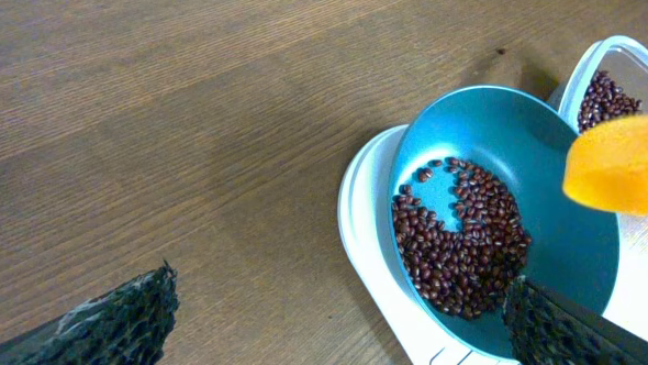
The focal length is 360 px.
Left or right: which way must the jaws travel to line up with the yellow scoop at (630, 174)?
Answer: Right.
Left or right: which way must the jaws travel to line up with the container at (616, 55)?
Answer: Right.
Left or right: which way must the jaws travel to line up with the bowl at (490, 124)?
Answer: Right.
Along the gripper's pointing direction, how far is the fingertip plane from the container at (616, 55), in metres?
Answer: 0.290 metres.
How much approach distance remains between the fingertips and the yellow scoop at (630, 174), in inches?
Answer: 2.9 inches.
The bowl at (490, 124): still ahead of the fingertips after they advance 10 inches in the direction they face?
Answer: No.
